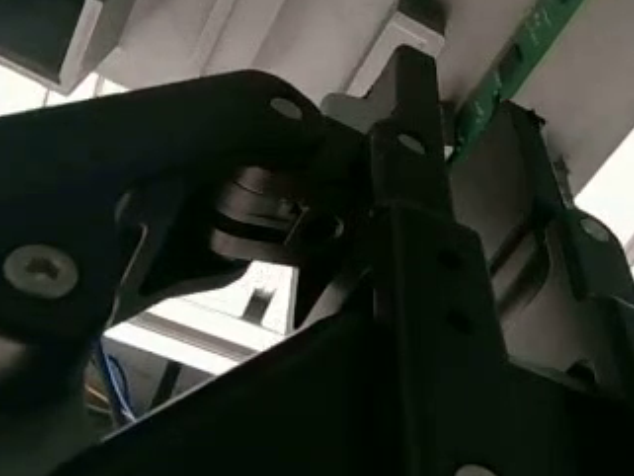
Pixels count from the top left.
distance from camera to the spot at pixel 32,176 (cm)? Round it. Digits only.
9
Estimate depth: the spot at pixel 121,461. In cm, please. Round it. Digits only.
7
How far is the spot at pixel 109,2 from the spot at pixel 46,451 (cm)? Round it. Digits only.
17
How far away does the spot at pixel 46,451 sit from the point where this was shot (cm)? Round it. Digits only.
7
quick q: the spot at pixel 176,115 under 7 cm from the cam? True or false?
False.
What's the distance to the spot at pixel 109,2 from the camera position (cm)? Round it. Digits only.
22
